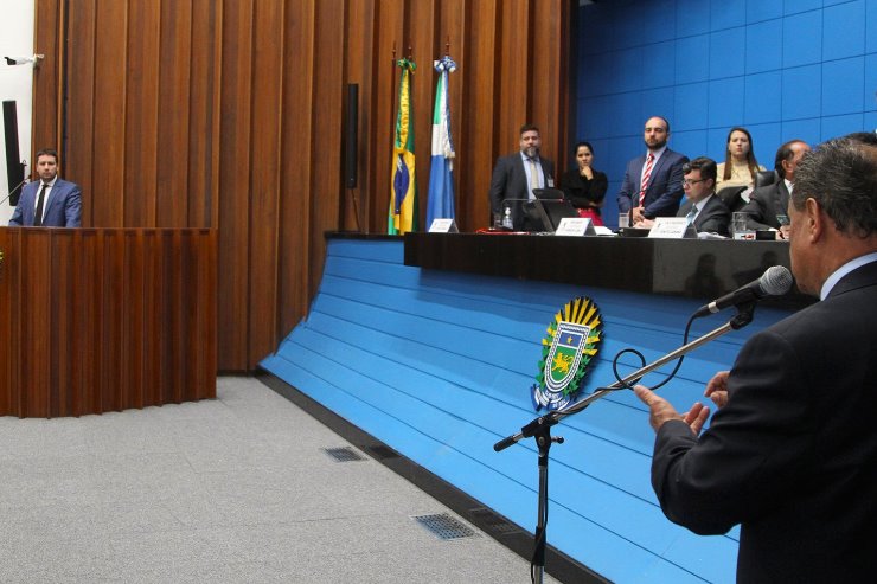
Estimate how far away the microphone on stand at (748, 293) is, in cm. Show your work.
Edges: (696, 311), (793, 285)
Real size ≈ 14.8 cm
Size in the image = √((793 - 696)² + (311 - 285)²) = 100 px
Focal length ≈ 960 px
Depth = focal length · real size / size in the image = 960 · 14.8 / 100 = 142.1 cm
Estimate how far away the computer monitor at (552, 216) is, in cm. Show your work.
Edges: (525, 216), (577, 215)
Real size ≈ 23.1 cm
Size in the image = √((577 - 525)² + (216 - 215)²) = 52 px
Depth = focal length · real size / size in the image = 960 · 23.1 / 52 = 426.5 cm
